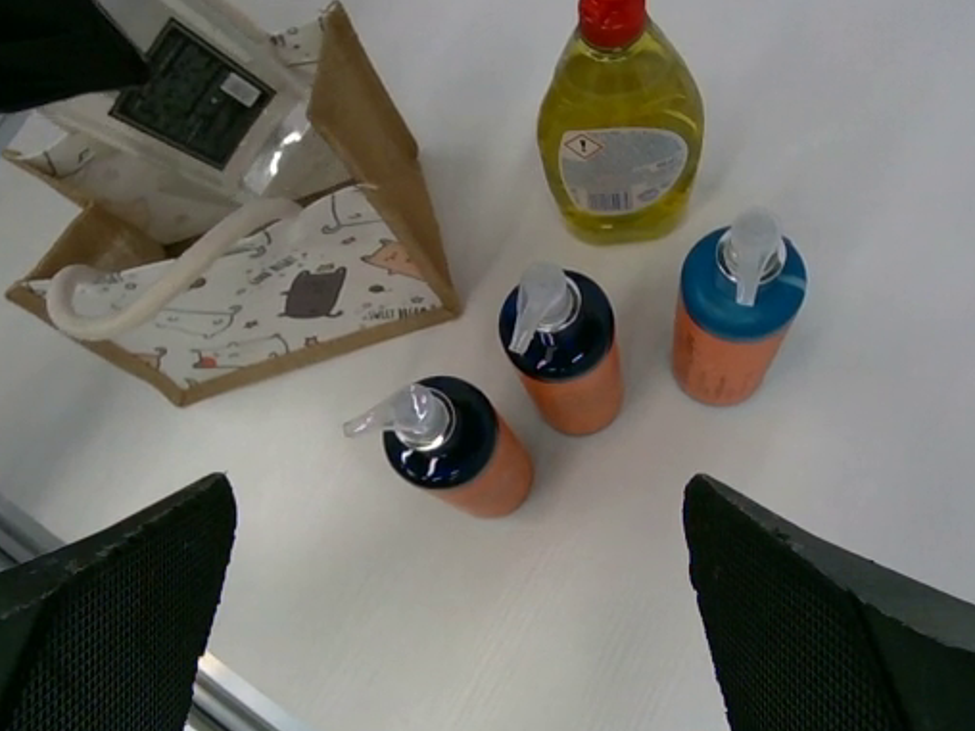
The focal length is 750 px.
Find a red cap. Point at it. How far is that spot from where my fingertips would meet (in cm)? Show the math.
Where the fingertips would meet: pixel (455, 484), depth ≈ 14.9 cm
Red cap: pixel (613, 0), depth ≈ 31.9 cm
Forward = object depth - fingertip depth = 31.9 - 14.9 = 17.0 cm
Right of the fingertips ≈ 6.3 cm
Down from the fingertips ≈ -18.3 cm
Distance = sqrt(forward^2 + right^2 + down^2) = sqrt(17.0^2 + 6.3^2 + (-18.3)^2) = 25.8 cm
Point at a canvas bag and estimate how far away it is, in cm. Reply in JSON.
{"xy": [348, 275], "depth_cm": 43.6}
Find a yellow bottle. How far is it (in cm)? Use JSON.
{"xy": [620, 117], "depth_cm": 38.3}
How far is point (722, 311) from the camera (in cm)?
33.6
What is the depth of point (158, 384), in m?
0.525
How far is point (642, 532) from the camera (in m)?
0.450
